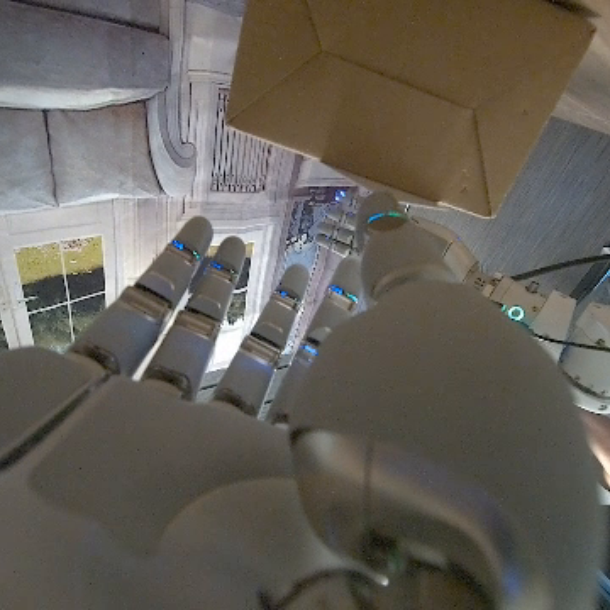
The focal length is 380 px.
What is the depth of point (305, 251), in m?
1.048
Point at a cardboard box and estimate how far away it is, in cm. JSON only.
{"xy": [414, 88], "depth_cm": 17.3}
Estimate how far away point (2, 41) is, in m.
0.508
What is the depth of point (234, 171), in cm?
81.8
